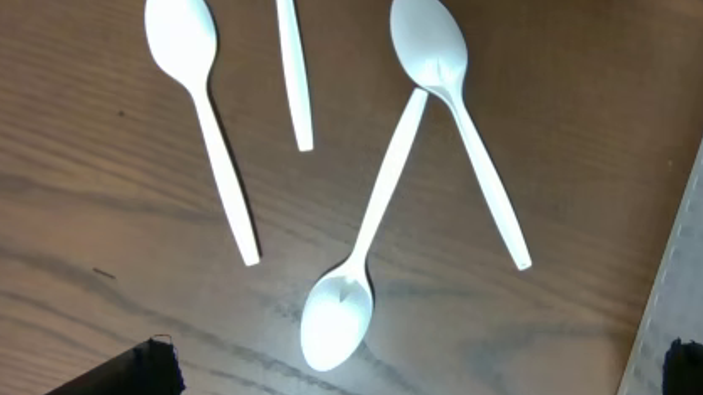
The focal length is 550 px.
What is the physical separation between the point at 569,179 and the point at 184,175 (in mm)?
215

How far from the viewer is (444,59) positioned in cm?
29.1

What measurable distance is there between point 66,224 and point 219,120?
10.5cm

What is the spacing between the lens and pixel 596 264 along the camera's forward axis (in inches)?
11.58

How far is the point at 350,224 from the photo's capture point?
1.012ft

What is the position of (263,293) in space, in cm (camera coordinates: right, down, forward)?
(-4.8, 5.4, 31.7)

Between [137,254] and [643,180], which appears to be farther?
[137,254]

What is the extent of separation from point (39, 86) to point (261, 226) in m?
0.15

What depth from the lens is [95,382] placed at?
8.1 cm

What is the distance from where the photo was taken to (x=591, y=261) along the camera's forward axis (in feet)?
0.96

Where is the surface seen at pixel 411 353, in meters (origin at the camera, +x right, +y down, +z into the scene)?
(0.034, 0.088, 0.310)

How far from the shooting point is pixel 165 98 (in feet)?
1.03

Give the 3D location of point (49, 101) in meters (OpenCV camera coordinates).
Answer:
(-0.167, -0.054, 0.323)

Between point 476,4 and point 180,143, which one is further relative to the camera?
point 180,143

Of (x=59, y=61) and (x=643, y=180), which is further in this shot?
(x=59, y=61)

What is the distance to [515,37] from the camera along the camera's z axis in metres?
0.29

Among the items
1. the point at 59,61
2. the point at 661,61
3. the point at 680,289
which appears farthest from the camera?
the point at 59,61

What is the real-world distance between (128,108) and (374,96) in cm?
13.7

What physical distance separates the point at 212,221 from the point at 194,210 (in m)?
0.01

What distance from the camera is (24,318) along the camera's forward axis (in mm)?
335

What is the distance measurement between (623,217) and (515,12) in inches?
5.08

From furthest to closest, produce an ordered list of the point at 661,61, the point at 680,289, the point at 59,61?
the point at 59,61
the point at 661,61
the point at 680,289

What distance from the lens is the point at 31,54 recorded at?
32.2 cm
